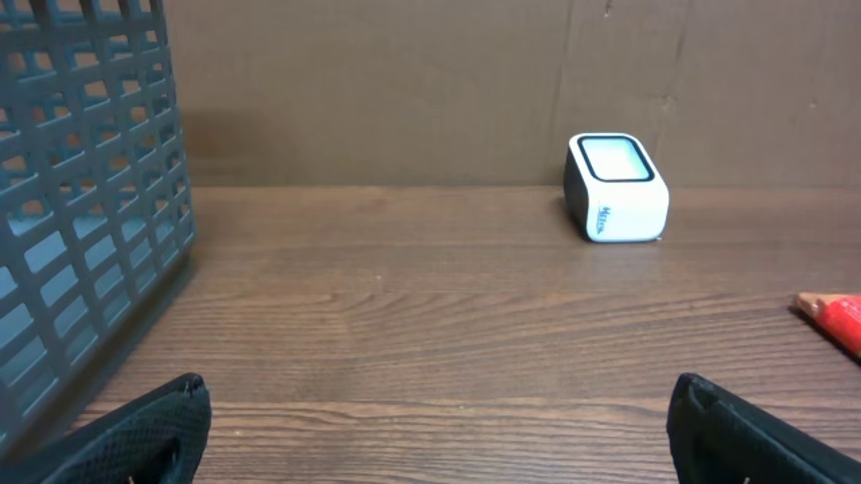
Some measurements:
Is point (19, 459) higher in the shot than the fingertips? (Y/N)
N.
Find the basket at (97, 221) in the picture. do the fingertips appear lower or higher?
Lower.
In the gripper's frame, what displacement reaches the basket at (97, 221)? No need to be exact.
Left 22 centimetres, down 4 centimetres and forward 19 centimetres.
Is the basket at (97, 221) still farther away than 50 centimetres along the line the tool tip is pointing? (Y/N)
N.
